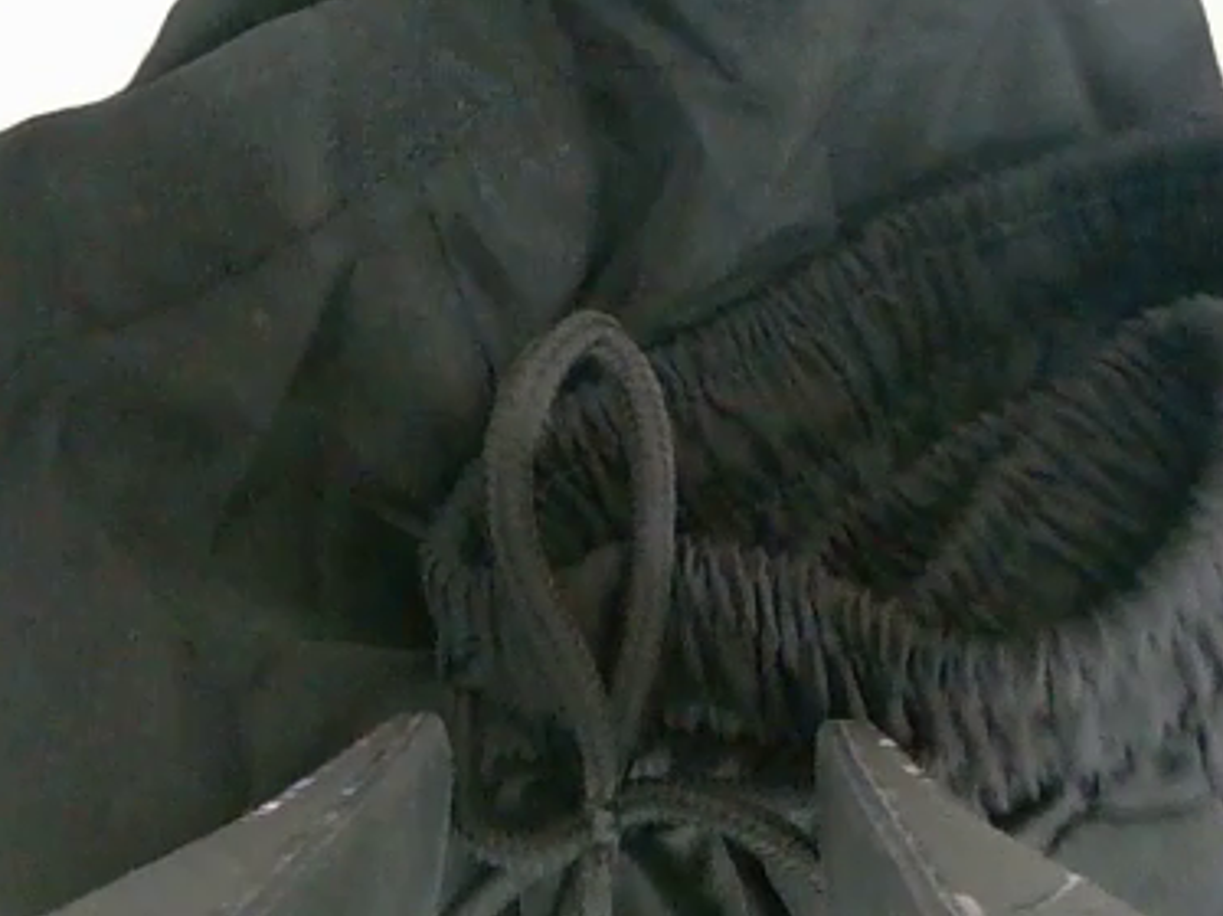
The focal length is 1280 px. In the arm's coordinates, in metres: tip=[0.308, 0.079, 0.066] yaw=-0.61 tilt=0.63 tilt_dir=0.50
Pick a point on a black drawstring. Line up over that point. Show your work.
Black drawstring: pixel (652, 498)
Spot straight below the gripper: (633, 724)
Gap right in the picture ≈ 0.005 m
Gap up in the picture ≈ 0.026 m
Picture right, in the arm's axes = (cos(yaw), sin(yaw)) = (cos(-0.61), sin(-0.61)) = (0.820, -0.573)
Picture up, in the arm's axes = (-sin(yaw), cos(yaw)) = (0.573, 0.820)
Move = gap right × picture right + gap up × picture up = 0.005 × (0.820, -0.573) + 0.026 × (0.573, 0.820) = (0.019, 0.018) m
New position = tip + move = (0.308, 0.079) + (0.019, 0.018) = (0.327, 0.097) m
Length of the move = √(0.019² + 0.018²) = 0.026 m
Lined up before the move (within 0.02 m)? 0.026 ≥ 0.02, so no
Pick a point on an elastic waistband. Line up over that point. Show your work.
Elastic waistband: pixel (1084, 492)
Spot straight below the gripper: (633, 724)
Gap right in the picture ≈ 0.058 m
Gap up in the picture ≈ 0.026 m
Picture right, in the arm's axes = (cos(yaw), sin(yaw)) = (cos(-0.61), sin(-0.61)) = (0.820, -0.573)
Picture up, in the arm's axes = (-sin(yaw), cos(yaw)) = (0.573, 0.820)
Move = gap right × picture right + gap up × picture up = 0.058 × (0.820, -0.573) + 0.026 × (0.573, 0.820) = (0.062, -0.012) m
New position = tip + move = (0.308, 0.079) + (0.062, -0.012) = (0.370, 0.067) m
Length of the move = √(0.062² + (-0.012)²) = 0.063 m
Lined up before the move (within 0.02 m)? 0.063 ≥ 0.02, so no
